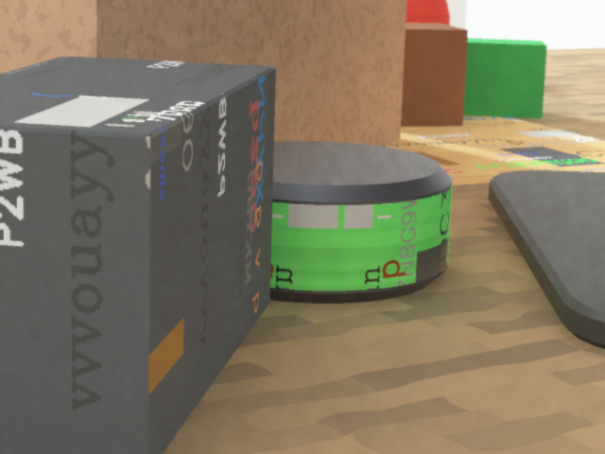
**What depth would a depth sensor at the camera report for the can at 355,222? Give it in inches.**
15.3 in.

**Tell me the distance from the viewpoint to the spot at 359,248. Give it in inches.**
15.3 in.

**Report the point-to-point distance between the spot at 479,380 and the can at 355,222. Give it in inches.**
2.8 in.

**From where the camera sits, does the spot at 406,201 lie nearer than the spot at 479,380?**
No.

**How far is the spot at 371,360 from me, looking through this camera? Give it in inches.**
13.6 in.

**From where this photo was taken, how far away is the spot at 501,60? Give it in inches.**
30.4 in.

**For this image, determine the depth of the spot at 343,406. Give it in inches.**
12.3 in.

